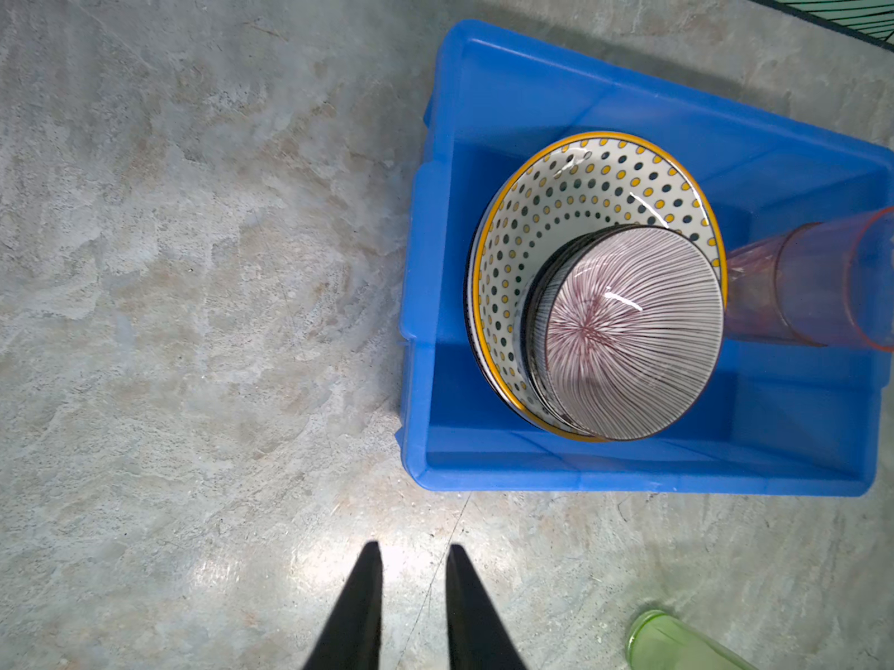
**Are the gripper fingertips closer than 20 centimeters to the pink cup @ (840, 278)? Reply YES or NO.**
NO

